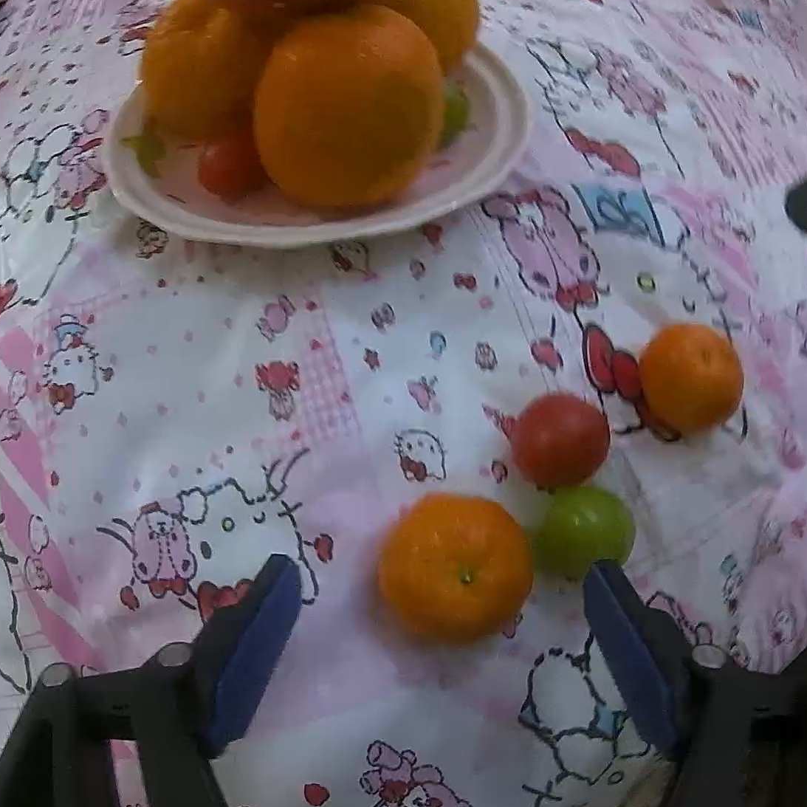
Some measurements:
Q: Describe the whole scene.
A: Several round orange, red and green fruits sit on a table covered with a pink and white cartoon-print cloth. Some are piled on a pale plate at the top, while others lie loose on the cloth. Two dark gripper fingers with blue pads reach in from the bottom.
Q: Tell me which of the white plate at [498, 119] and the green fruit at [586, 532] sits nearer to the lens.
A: the green fruit
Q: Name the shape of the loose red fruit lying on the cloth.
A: Round, like a ball
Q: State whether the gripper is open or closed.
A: The gripper is open, with its two fingers spread apart.
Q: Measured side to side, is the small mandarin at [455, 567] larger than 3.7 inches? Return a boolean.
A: false
